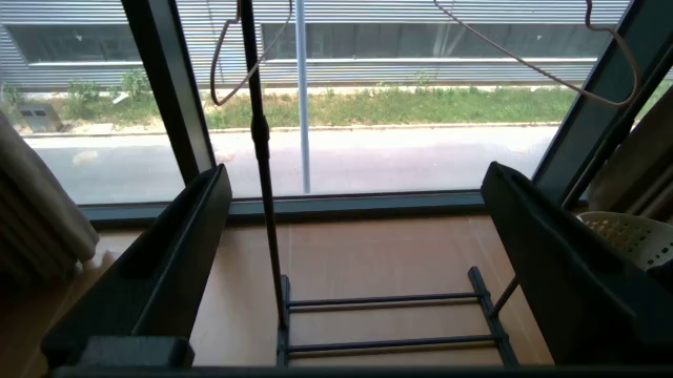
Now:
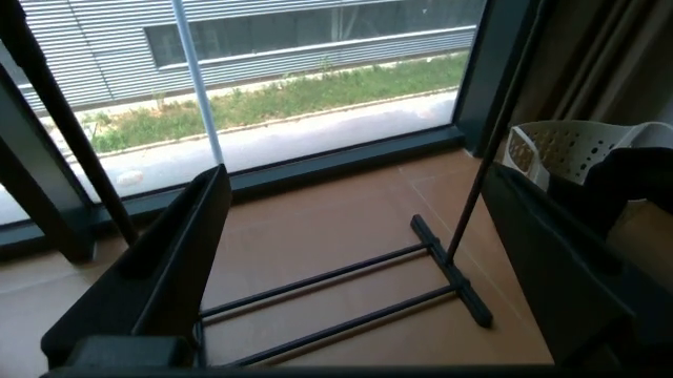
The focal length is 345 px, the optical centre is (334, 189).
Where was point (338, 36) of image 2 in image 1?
[439, 52]
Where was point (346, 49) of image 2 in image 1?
[445, 66]
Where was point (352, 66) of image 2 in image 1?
[448, 84]
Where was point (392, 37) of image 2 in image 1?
[497, 60]
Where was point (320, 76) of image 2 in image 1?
[413, 89]
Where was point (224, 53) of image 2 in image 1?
[326, 54]
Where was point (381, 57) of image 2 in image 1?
[480, 79]
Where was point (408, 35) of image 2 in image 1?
[515, 60]
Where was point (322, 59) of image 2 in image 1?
[419, 73]
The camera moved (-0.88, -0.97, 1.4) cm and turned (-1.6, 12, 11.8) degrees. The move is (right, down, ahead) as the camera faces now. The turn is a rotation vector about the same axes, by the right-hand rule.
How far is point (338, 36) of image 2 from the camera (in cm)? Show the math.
Match in image 1: (439, 52)
Lens distortion: small
With the camera's turn undone = (439, 52) rotated by (1.6, -12, -11.8) degrees = (335, 34)
Parallax in x = 335 - 338 = -3 px, too small to triangulate
Estimated depth ≈ 122.0 cm
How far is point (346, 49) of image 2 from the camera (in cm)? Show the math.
Match in image 1: (445, 66)
Lens distortion: small
With the camera's turn undone = (445, 66) rotated by (1.6, -12, -11.8) degrees = (343, 47)
Parallax in x = 343 - 346 = -3 px, too small to triangulate
Estimated depth ≈ 127.2 cm
